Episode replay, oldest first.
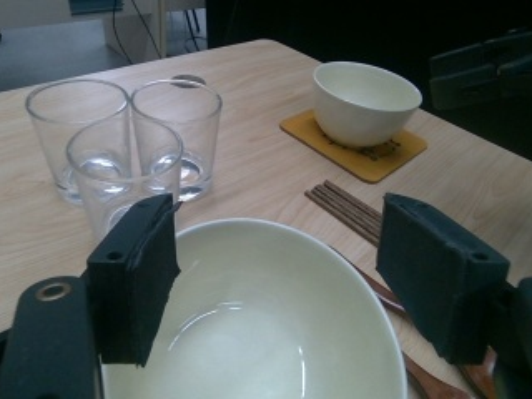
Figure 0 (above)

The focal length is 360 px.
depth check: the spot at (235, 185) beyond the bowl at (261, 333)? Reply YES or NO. YES
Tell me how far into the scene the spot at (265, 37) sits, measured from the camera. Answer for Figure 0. Approximately 1496 millimetres.
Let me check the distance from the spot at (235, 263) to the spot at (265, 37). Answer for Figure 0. roughly 1484 millimetres
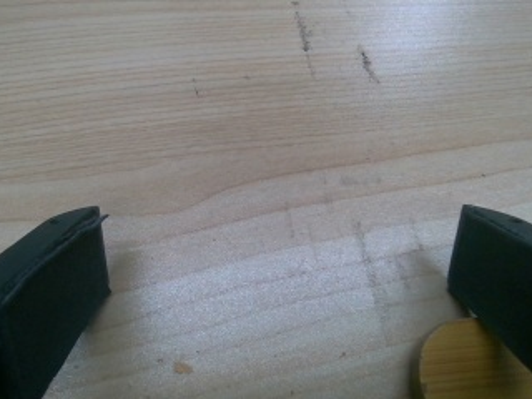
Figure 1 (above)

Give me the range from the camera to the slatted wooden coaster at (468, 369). I'd say 80 millimetres.
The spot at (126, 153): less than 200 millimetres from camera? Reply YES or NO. YES
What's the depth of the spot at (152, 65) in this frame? That's 131 millimetres.
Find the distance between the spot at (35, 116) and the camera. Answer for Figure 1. Approximately 118 millimetres.
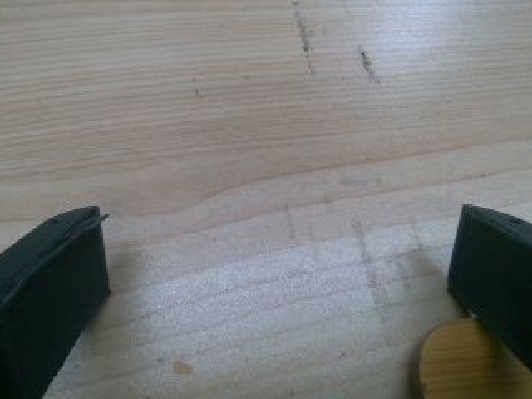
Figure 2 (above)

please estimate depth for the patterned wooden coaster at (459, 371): Around 85 millimetres.
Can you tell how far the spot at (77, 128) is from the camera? Looks like 117 millimetres.
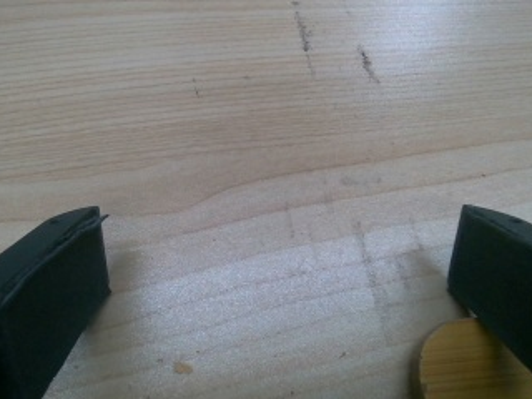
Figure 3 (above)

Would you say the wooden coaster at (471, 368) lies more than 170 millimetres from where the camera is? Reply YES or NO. NO
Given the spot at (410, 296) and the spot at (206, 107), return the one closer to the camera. Going with the spot at (410, 296).
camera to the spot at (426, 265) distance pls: That's 103 millimetres.
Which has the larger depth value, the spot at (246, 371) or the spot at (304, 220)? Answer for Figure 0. I'd go with the spot at (304, 220).
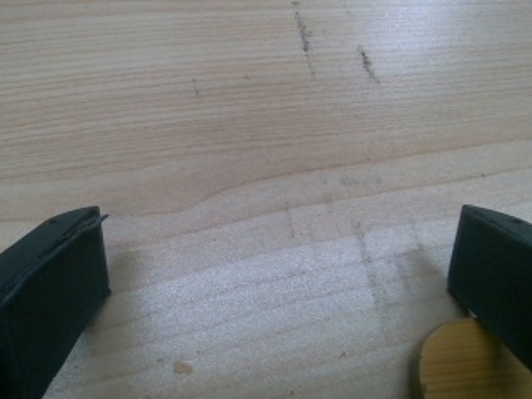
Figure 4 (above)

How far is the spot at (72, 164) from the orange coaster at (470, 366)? Roughly 121 millimetres in a straight line.
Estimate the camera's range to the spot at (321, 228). The camera is 106 millimetres from the spot at (321, 228).
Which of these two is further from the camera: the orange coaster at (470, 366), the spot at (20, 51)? Looks like the spot at (20, 51).
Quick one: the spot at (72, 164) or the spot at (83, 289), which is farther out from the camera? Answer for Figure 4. The spot at (72, 164), it's more distant.
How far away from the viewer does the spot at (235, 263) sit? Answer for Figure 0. About 191 millimetres from the camera.
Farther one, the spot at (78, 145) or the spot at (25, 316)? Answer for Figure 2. The spot at (78, 145) sits farther back.
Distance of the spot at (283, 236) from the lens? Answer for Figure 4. That's 104 millimetres.
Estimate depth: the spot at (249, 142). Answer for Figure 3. Looks like 118 millimetres.
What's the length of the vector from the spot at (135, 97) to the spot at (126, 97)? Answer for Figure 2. Around 3 millimetres, point to point.
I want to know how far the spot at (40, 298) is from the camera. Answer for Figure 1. Looks like 60 millimetres.
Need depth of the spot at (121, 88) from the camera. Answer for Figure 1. I'd estimate 126 millimetres.
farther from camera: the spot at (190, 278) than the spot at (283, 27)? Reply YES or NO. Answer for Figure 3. NO
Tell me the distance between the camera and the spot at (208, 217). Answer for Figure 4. Roughly 105 millimetres.
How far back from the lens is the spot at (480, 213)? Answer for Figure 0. That's 378 millimetres.
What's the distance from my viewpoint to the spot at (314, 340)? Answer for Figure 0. 190 millimetres or so.
